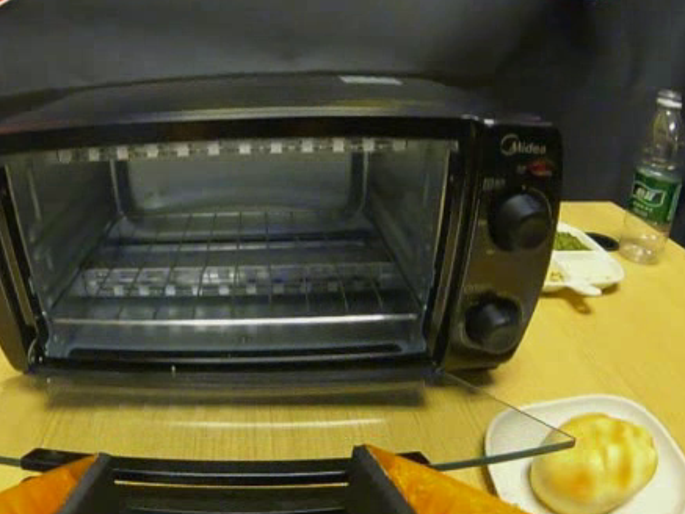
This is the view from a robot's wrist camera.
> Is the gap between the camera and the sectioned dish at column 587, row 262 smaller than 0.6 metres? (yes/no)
yes
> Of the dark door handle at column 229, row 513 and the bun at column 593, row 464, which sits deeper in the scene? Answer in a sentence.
Of the two, the dark door handle at column 229, row 513 and the bun at column 593, row 464, the farther is the bun.
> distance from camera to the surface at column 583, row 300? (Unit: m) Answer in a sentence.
Seen from the camera, the surface at column 583, row 300 lies at a depth of 0.404 metres.
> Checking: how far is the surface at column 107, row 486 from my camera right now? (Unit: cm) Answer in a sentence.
The surface at column 107, row 486 sits 11.9 centimetres from the camera.
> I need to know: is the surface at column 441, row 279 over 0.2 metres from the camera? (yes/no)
yes
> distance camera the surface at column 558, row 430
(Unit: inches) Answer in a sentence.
The z-distance from the camera to the surface at column 558, row 430 is 9.7 inches.
